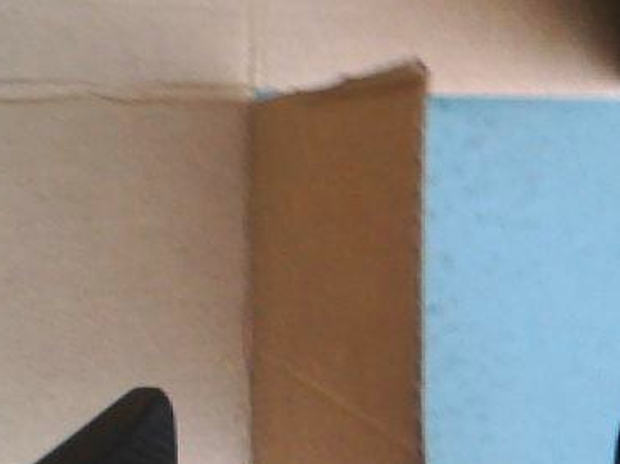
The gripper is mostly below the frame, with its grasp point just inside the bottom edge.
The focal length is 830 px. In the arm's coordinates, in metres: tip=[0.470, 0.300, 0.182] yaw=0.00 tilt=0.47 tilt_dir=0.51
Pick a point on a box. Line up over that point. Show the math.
Box: pixel (87, 220)
Spot straight below the gripper: (341, 402)
Gap right in the image ≈ -0.036 m
Gap up in the image ≈ 0.025 m
Image right, in the arm's axes = (cos(yaw), sin(yaw)) = (cos(0.00), sin(0.00)) = (1.000, 0.000)
Image up, in the arm's axes = (-sin(yaw), cos(yaw)) = (0.000, 1.000)
Move = gap right × image right + gap up × image up = -0.036 × (1.000, 0.000) + 0.025 × (0.000, 1.000) = (-0.036, 0.025) m
Target = tip + move = (0.470, 0.300) + (-0.036, 0.025) = (0.434, 0.325) m
Length of the move = √((-0.036)² + 0.025²) = 0.044 m
Lined up before the move (within 0.02 m)? 0.044 ≥ 0.02, so no
